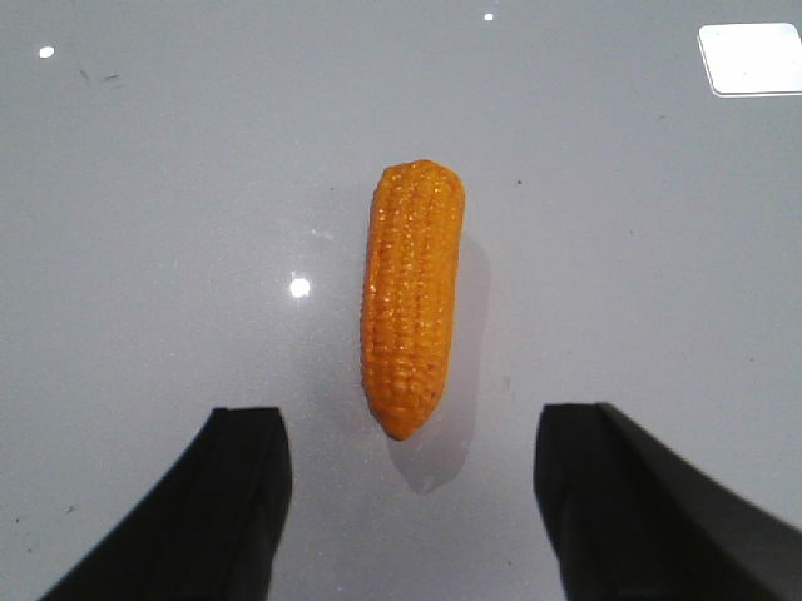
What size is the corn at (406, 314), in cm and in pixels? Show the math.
True span ≈ 13.3 cm
Opposite edges: (395, 437), (422, 160)
Apparent span = √((422 − 395)² + (437 − 160)²) = 278 px
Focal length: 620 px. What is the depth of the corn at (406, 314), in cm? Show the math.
Distance = focal length × true span ÷ apparent span = 620 × 13.3 ÷ 278 = 29.7 cm
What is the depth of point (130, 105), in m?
0.400
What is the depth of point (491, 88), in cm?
38.4
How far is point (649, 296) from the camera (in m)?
0.303
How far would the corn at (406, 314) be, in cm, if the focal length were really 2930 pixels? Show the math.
Distance = focal length × true span ÷ apparent span = 2930 × 13.3 ÷ 278 = 140.2 cm
